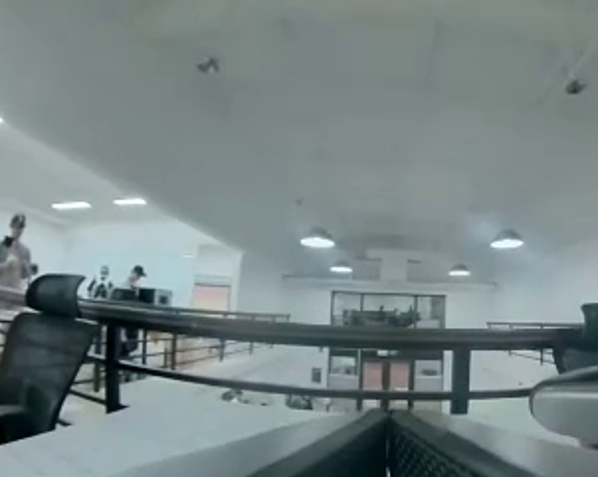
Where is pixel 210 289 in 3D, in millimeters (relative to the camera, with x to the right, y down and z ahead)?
(-1572, 885, 5375)

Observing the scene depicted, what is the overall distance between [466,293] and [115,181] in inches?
242.95

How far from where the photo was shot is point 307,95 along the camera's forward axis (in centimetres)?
351.7

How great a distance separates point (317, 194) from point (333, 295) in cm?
204.4

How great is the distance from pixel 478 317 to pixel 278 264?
4.334 metres

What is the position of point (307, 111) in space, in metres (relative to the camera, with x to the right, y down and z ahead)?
(0.063, -1.638, 3.797)

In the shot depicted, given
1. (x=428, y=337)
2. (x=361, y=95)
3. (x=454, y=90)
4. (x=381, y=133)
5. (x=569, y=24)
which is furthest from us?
(x=381, y=133)

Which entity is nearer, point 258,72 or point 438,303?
point 258,72

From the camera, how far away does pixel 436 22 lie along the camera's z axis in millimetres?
2179

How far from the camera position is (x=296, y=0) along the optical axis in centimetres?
233.2

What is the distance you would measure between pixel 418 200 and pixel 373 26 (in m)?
3.638

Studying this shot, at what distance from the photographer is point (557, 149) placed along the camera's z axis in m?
3.160

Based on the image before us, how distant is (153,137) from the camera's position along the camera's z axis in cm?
322.5

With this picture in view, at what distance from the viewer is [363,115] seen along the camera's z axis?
3.668 m

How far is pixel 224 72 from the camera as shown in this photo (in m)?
3.314

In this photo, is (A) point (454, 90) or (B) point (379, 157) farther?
(B) point (379, 157)

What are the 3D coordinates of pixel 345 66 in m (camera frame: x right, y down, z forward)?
(0.410, -1.847, 2.969)

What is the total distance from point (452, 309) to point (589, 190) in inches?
140.63

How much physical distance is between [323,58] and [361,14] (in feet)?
2.195

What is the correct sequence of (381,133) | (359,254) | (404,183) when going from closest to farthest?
(381,133), (404,183), (359,254)

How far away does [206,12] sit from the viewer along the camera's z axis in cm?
255.6

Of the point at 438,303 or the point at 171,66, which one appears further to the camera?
the point at 438,303

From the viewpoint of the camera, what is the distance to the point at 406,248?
578.8 cm
